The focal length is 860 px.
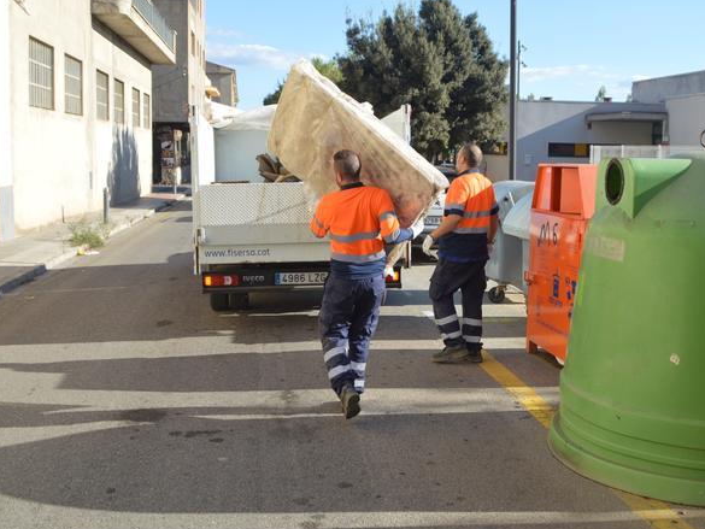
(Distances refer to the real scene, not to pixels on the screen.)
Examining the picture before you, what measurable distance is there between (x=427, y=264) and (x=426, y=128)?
62.8ft

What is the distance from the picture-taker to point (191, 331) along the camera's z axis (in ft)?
28.7

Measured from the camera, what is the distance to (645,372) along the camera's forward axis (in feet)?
14.0

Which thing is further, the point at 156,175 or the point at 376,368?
the point at 156,175

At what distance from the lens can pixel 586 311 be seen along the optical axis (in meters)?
4.67

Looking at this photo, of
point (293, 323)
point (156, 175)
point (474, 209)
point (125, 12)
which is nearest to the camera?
point (474, 209)

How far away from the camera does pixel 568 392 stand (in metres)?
4.78

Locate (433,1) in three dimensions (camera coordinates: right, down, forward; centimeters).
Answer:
(316, -1029, 3339)

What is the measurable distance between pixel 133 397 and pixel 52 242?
1190 centimetres

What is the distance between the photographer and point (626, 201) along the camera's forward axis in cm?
448

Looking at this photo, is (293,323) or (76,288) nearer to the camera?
(293,323)

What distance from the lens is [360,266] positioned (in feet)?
18.7

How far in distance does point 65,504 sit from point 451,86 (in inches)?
1187

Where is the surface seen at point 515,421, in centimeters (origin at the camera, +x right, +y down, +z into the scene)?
(108, 104, 564)

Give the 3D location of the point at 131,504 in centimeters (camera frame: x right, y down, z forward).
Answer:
(-110, 120, 436)

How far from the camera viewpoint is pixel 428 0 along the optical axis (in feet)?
110

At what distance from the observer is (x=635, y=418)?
4.30 m

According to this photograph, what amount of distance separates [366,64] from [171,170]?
13.3 m

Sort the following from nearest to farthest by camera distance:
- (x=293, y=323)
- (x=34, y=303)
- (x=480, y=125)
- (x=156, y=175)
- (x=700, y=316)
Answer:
(x=700, y=316) → (x=293, y=323) → (x=34, y=303) → (x=480, y=125) → (x=156, y=175)

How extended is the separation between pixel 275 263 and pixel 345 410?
3.54 m

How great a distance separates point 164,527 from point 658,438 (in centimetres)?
244

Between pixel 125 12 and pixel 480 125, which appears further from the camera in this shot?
pixel 480 125

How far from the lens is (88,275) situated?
13470 millimetres
